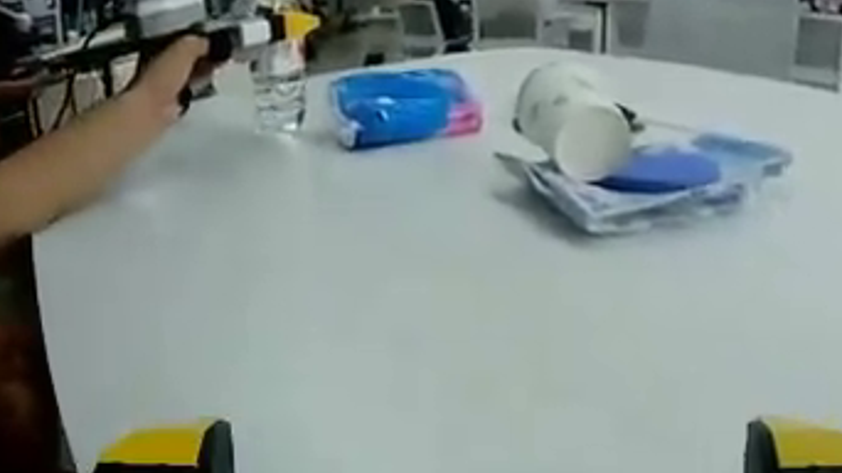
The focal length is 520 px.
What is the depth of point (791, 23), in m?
1.189
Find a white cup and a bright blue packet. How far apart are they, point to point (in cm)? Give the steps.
White cup: at (574, 121), depth ≈ 32.1 cm
Bright blue packet: at (407, 107), depth ≈ 48.2 cm
Offset in the image plane ≈ 13.2 cm
Depth offset = 48.2 − 32.1 = 16.1 cm
Total distance = √(offset in the image plane² + depth offset²) = √(13.2² + 16.1²) = 20.8 cm
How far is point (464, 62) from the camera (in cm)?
102.3
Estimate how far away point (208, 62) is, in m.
0.422
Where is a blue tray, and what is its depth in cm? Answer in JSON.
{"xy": [707, 173], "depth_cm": 35.3}
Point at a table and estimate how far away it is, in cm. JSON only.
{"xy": [629, 360], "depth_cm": 19.6}
